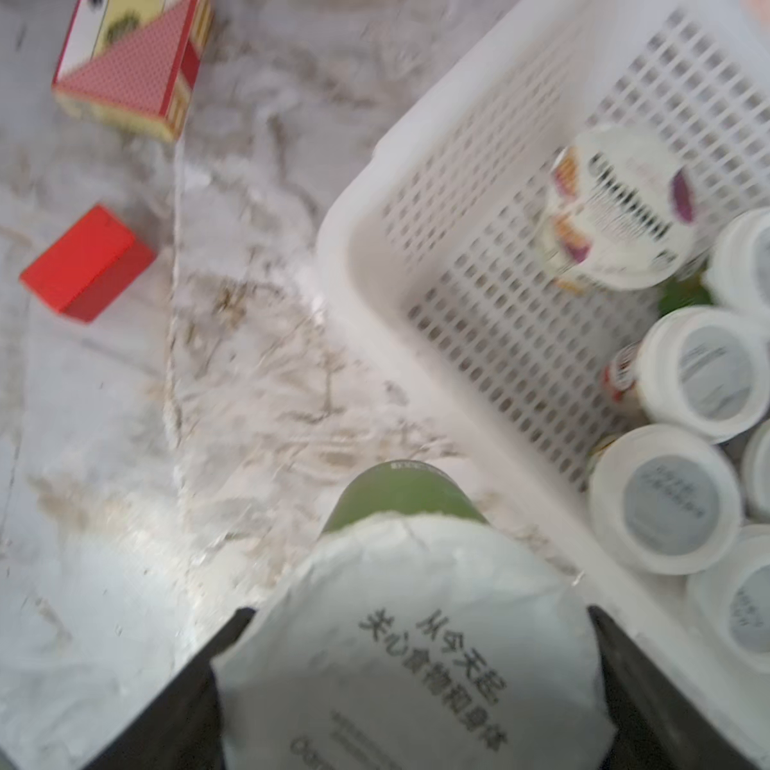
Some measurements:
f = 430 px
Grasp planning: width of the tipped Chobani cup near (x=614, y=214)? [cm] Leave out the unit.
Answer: 9.1
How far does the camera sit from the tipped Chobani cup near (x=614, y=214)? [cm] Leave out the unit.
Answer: 25.4
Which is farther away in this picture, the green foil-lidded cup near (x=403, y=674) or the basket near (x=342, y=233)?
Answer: basket
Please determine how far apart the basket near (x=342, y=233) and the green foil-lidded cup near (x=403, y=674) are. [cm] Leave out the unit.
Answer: 16.1
